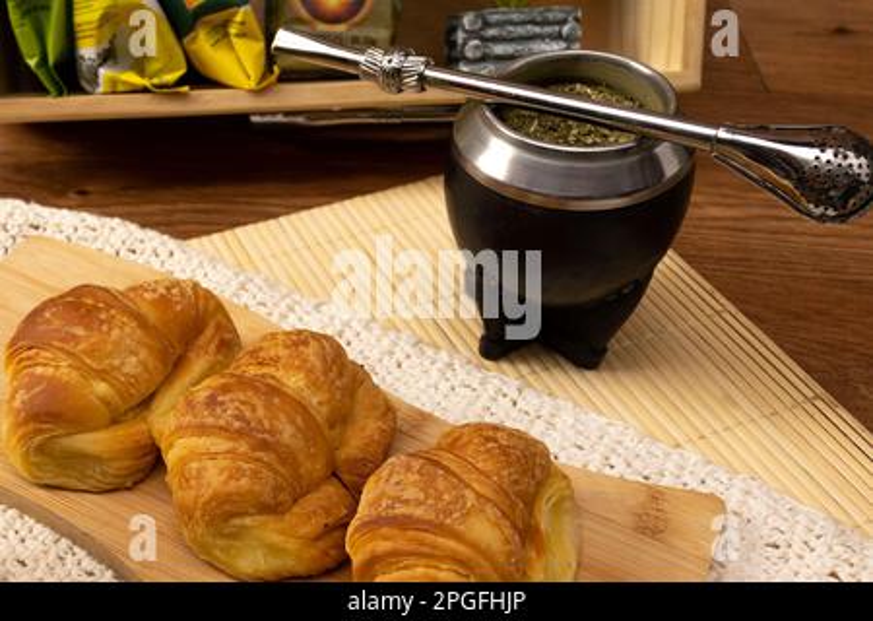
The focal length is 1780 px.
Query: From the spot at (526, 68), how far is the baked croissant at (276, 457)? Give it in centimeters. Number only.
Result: 18.9
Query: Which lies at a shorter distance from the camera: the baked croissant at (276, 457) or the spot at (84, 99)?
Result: baked croissant at (276, 457)
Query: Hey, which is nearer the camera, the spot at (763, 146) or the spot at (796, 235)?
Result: spot at (763, 146)
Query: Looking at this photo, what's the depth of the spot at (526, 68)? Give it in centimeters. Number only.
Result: 67.0
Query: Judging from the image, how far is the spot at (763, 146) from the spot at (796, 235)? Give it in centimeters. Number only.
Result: 18.9
